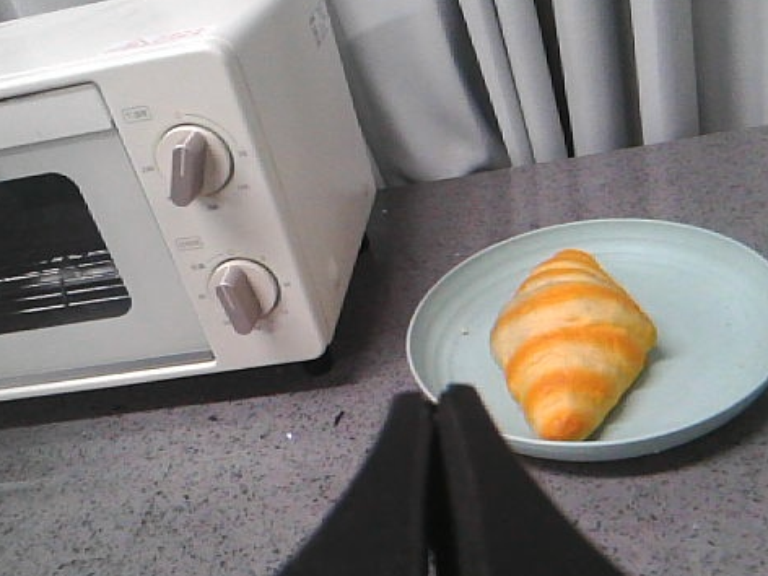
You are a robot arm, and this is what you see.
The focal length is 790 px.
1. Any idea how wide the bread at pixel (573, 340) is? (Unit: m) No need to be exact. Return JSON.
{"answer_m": 0.08}
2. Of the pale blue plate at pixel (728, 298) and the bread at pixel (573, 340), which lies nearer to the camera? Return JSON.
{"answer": "bread"}
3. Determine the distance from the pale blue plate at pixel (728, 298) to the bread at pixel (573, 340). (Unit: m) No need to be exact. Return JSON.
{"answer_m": 0.11}
